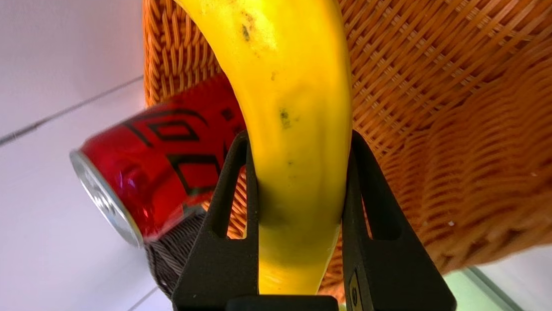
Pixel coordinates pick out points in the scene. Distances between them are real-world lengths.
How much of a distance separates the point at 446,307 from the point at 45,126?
353 mm

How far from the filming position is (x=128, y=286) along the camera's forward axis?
0.69 m

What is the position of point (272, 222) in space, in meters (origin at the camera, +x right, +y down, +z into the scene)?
(-0.001, 0.023, 0.110)

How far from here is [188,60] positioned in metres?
0.21

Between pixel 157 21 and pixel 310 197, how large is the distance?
13.9cm

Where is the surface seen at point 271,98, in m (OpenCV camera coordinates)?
(-0.001, -0.015, 0.083)

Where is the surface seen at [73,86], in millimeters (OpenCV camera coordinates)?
(-189, -65, 295)

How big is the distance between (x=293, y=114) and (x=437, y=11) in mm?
115

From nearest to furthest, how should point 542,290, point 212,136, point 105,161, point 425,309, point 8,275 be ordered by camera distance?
1. point 425,309
2. point 105,161
3. point 212,136
4. point 542,290
5. point 8,275

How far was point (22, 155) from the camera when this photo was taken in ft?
1.00

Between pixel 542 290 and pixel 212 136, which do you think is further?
pixel 542 290

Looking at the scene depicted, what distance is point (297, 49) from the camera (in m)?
0.08

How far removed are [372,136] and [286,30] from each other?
15.4 cm

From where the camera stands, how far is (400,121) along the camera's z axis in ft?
0.64

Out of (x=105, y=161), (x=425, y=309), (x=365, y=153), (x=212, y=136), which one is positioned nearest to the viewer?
(x=425, y=309)

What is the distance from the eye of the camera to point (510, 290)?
0.714 ft

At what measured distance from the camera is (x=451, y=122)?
170 mm

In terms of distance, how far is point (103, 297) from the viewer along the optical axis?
63.8 cm

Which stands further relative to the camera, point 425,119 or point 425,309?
point 425,119

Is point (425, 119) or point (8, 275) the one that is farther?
point (8, 275)

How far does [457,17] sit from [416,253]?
0.403 ft

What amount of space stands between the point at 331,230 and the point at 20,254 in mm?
445

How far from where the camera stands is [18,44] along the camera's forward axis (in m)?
0.24
